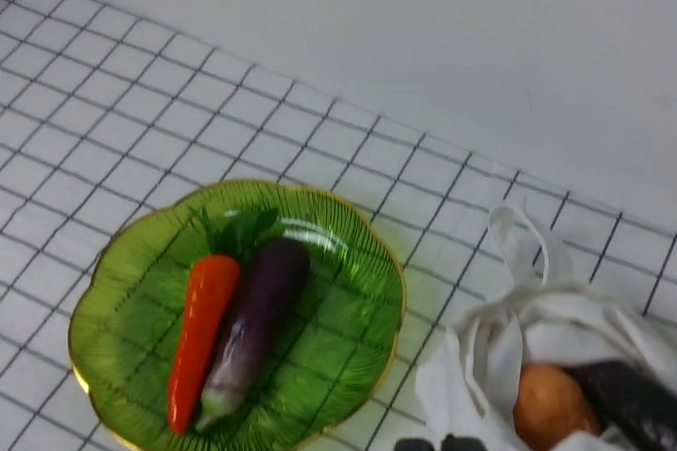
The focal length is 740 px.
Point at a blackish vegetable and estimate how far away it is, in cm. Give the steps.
Location: (674, 436)
Edge pixels: (629, 439), (668, 390)
Apparent size = sqrt((668 - 629)^2 + (439 - 390)^2) = 63 px
Physical size: about 4.0 cm
Depth = focal length * physical size / apparent size = 740 * 4.0 / 63 = 47.0 cm
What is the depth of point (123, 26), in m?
0.744
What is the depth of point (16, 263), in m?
0.588
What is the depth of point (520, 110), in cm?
60.2
